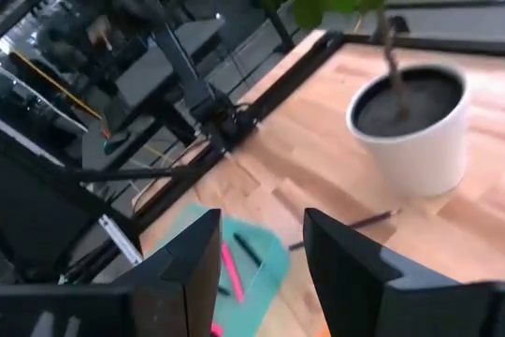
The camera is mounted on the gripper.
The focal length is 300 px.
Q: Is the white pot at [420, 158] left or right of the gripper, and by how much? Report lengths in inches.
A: 7.7 inches right
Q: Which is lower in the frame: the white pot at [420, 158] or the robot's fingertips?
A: the robot's fingertips
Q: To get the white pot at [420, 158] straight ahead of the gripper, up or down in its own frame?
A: down
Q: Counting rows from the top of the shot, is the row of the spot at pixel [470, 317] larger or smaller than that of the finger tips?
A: larger
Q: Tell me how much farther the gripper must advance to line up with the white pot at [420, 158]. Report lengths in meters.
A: 0.228 meters
